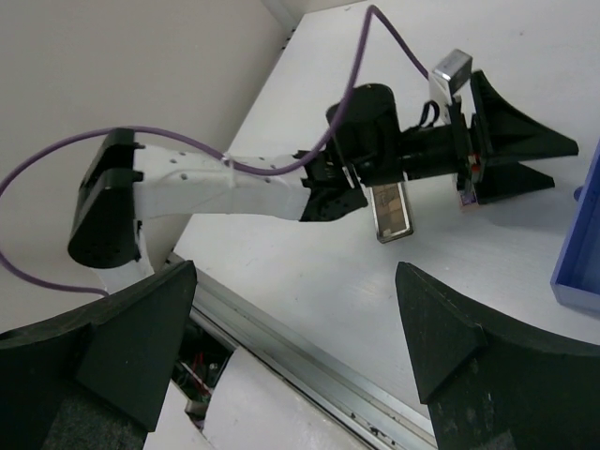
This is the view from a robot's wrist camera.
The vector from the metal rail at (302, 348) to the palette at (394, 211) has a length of 24.6 centimetres.
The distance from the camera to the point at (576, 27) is 49.3 centimetres.
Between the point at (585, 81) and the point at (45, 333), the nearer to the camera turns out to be the point at (45, 333).
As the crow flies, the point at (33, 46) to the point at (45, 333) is 80.2 centimetres.
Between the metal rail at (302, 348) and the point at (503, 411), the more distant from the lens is the metal rail at (302, 348).
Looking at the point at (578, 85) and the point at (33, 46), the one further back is the point at (33, 46).
